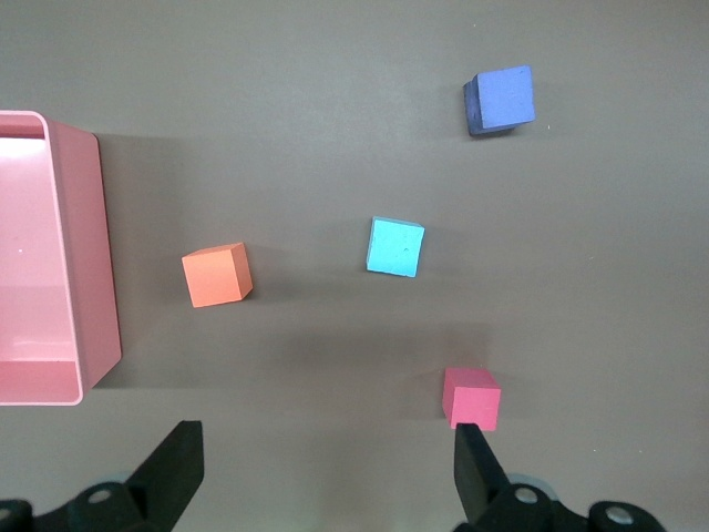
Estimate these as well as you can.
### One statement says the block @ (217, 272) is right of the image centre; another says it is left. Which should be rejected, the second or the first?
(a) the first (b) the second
a

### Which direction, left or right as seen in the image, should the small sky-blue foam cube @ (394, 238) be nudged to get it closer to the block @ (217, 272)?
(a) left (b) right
a

